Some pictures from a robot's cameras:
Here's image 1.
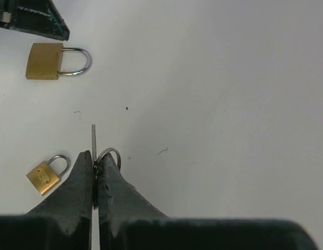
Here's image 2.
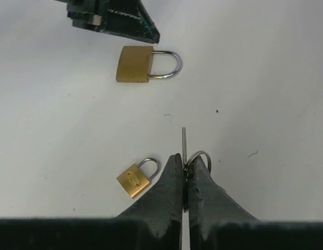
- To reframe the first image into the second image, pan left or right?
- Left
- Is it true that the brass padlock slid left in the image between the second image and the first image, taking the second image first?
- Yes
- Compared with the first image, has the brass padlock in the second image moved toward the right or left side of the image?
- Right
